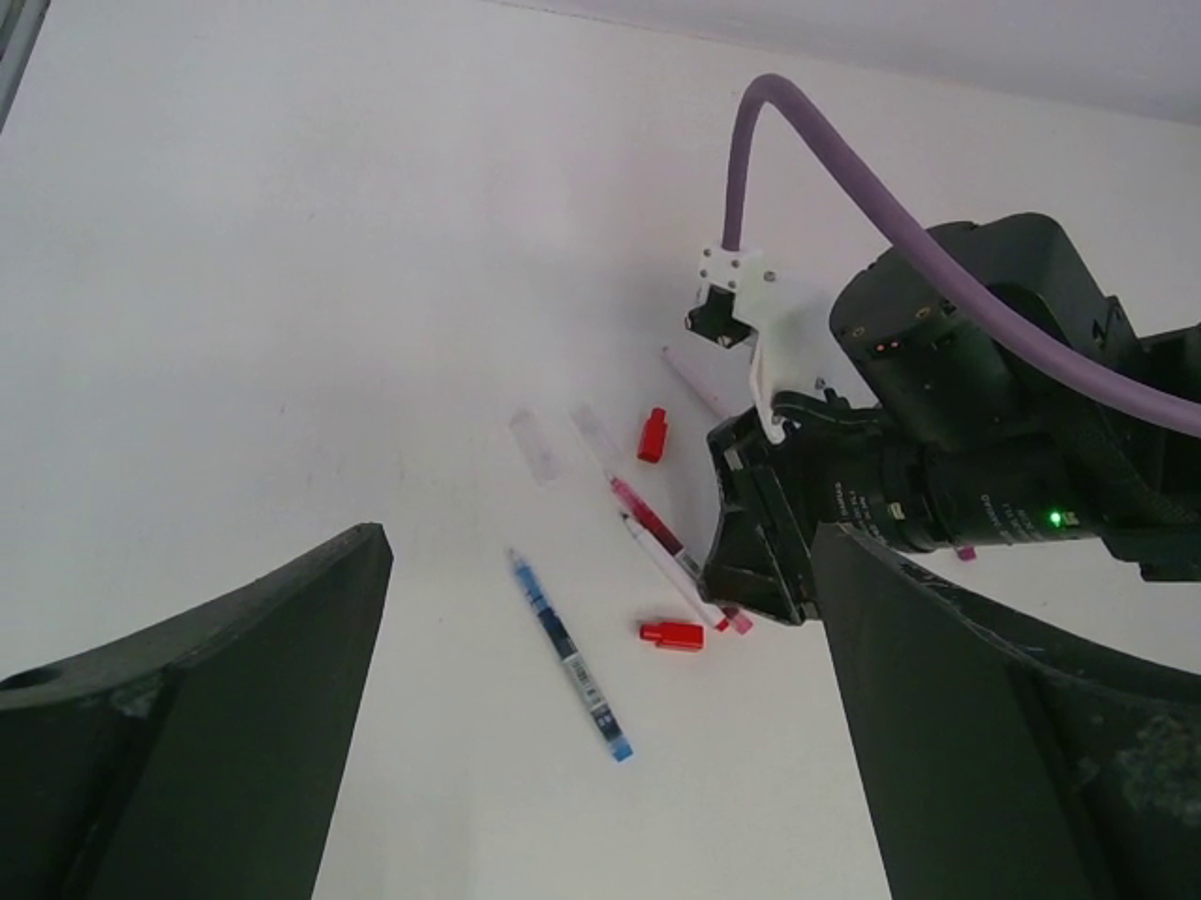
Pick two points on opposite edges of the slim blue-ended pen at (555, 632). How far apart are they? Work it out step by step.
Physical size ≈ 12.4 cm
Opposite edges: (510, 549), (625, 758)
Size in pixels = √((625 - 510)² + (758 - 549)²) = 239 px
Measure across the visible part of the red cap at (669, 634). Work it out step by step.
Physical size ≈ 3.4 cm
Opposite edges: (640, 631), (701, 638)
Size in pixels = √((701 - 640)² + (638 - 631)²) = 61 px
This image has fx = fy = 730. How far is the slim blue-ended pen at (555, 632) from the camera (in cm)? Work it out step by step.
Depth = focal length · physical size / size in pixels = 730 · 12.4 / 239 = 37.9 cm
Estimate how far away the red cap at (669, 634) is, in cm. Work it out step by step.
Depth = focal length · physical size / size in pixels = 730 · 3.4 / 61 = 40.7 cm
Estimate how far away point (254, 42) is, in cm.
53.0
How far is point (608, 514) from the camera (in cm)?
42.8
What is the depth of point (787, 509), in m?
0.308
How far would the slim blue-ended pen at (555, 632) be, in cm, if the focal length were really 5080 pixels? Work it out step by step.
Depth = focal length · physical size / size in pixels = 5080 · 12.4 / 239 = 263.6 cm
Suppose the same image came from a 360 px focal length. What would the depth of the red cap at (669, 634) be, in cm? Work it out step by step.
Depth = focal length · physical size / size in pixels = 360 · 3.4 / 61 = 20.1 cm
